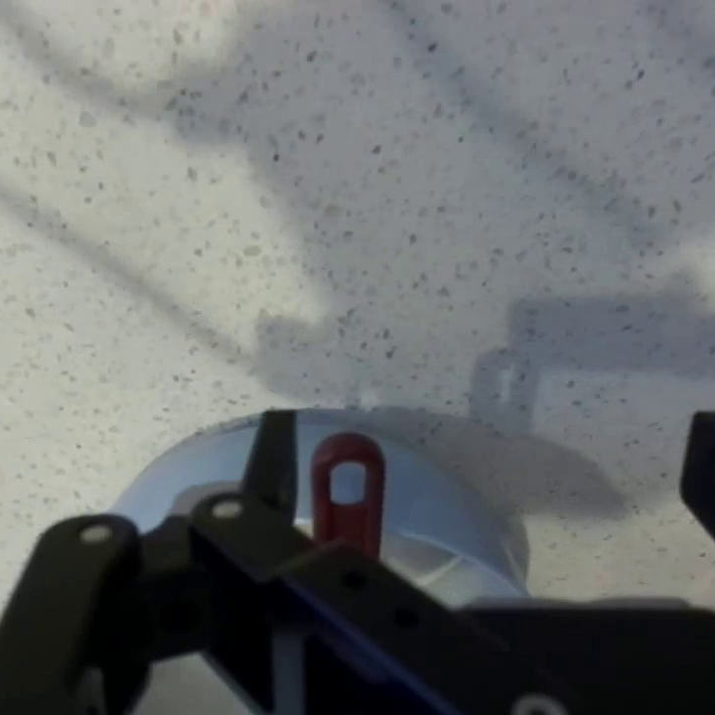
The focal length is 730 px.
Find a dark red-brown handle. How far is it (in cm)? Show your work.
Pixel: (348, 522)
Opposite edges: (312, 492), (384, 496)
Apparent size = sqrt((384 - 312)^2 + (496 - 492)^2) = 72 px
Actual size: about 1.9 cm
Depth = focal length * actual size / apparent size = 730 * 1.9 / 72 = 19.3 cm
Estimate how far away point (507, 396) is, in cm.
26.9
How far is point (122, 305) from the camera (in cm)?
23.4
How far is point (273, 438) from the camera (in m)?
0.141
